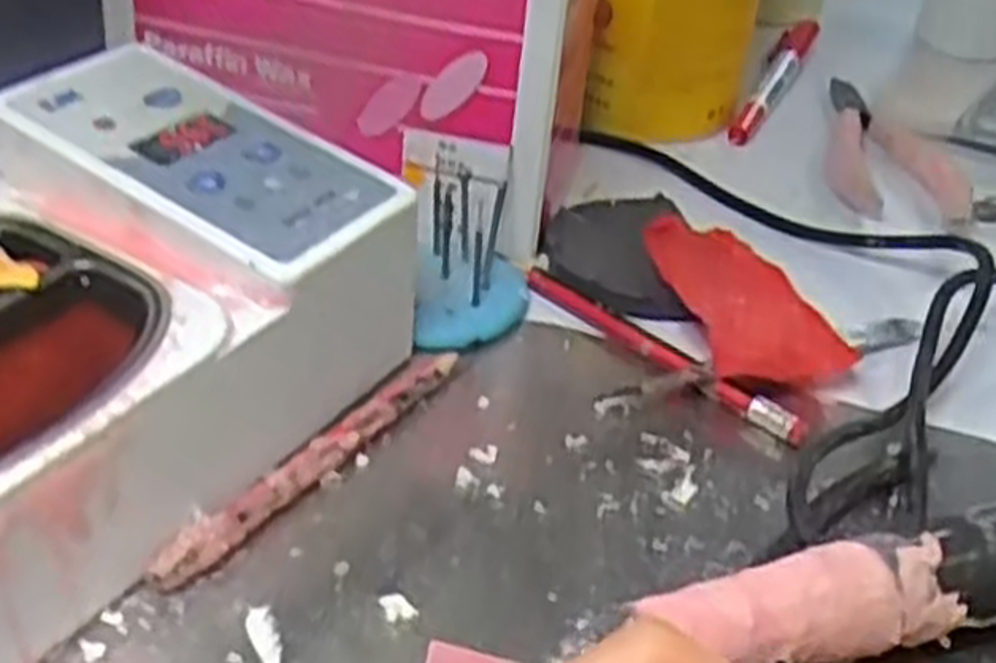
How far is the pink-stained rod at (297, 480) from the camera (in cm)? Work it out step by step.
Opposite edges: (152, 585), (442, 353)
True span parallel to the image plane ~ 9.8 cm
Apparent span = sqrt((442 - 152)**2 + (585 - 353)**2) = 371 px
Focal length ~ 1210 px
Depth = focal length * true span / apparent span = 1210 * 9.8 / 371 = 32.0 cm
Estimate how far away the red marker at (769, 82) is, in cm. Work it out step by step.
Opposite edges: (807, 19), (740, 146)
True span parallel to the image plane ~ 6.6 cm
Apparent span = sqrt((807 - 740)**2 + (146 - 19)**2) = 144 px
Depth = focal length * true span / apparent span = 1210 * 6.6 / 144 = 55.5 cm
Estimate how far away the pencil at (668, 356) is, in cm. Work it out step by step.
Opposite edges: (527, 275), (805, 437)
True span parallel to the image plane ~ 10.2 cm
Apparent span = sqrt((805 - 527)**2 + (437 - 275)**2) = 322 px
Depth = focal length * true span / apparent span = 1210 * 10.2 / 322 = 38.3 cm
